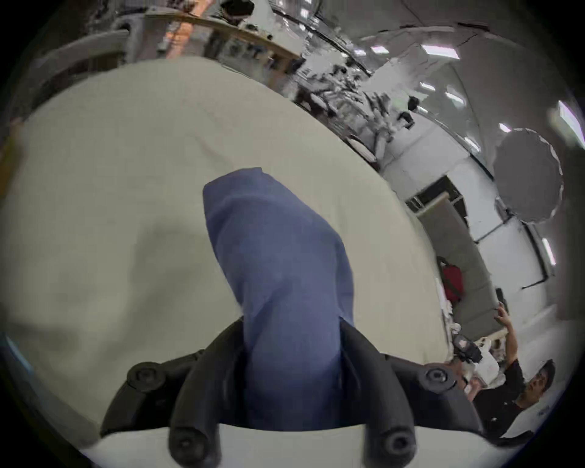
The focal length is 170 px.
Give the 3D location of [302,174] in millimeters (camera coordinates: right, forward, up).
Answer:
(23, 389, 140)

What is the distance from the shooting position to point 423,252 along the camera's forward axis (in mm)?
817

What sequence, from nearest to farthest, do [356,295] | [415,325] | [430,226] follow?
[356,295]
[415,325]
[430,226]

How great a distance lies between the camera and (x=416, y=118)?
8.687 feet

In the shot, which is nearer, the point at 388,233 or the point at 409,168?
the point at 388,233

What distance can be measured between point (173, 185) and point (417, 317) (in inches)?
25.89

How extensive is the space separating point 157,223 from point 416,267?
0.813 m

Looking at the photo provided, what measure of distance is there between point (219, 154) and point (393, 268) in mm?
507

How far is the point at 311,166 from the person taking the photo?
1.461ft

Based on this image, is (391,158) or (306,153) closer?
(306,153)

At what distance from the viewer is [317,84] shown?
2.656 metres

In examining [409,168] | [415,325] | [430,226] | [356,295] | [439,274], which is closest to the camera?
[356,295]

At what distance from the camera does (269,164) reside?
1.096 feet

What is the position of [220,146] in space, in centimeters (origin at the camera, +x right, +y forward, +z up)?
(-13.4, 27.7, 16.4)

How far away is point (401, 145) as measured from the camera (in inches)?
114.70

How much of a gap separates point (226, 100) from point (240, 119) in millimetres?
127

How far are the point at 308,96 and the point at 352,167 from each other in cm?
318.2

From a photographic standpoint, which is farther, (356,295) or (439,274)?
(439,274)

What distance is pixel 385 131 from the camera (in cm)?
206.1

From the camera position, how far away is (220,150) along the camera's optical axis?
270mm

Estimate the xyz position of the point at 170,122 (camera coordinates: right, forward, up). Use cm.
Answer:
(-23.7, 23.2, 21.7)

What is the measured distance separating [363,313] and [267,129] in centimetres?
49.6

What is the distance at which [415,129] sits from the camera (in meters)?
2.628
